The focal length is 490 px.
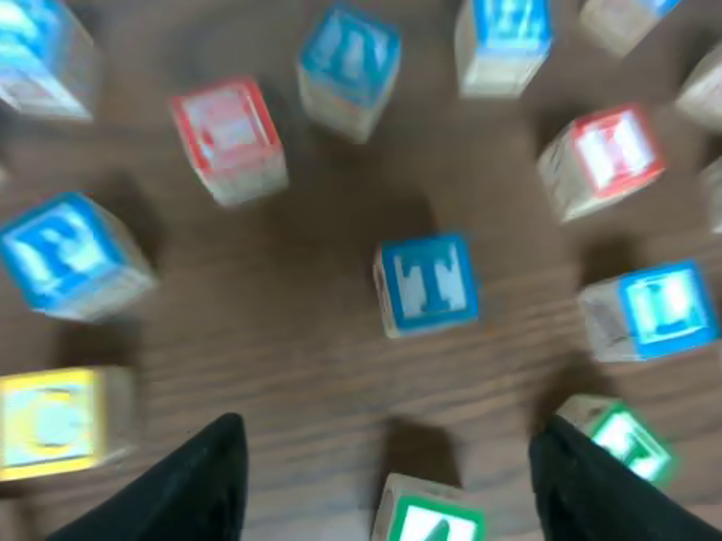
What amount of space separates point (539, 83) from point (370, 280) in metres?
0.121

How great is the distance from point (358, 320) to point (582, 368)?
0.095 meters

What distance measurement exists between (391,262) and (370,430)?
6.7cm

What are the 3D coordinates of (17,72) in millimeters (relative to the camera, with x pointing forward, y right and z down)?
(173, -118, -68)

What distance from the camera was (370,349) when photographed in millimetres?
193

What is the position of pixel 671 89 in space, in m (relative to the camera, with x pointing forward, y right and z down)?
(0.225, 0.149, -0.087)

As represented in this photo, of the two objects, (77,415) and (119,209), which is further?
(119,209)

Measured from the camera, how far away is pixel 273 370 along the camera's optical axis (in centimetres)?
18.9

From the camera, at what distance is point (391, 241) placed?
0.202 meters

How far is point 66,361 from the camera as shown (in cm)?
18.4

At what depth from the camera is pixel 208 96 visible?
6.89 inches

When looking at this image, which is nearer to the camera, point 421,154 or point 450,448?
point 450,448

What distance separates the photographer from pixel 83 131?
20.1 cm

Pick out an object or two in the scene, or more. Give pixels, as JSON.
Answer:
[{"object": "green block", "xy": [426, 520]}]

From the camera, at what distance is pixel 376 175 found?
0.206 metres

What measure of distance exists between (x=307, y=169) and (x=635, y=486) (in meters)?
0.169

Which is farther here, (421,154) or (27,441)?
(421,154)

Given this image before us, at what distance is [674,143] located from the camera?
0.220 meters
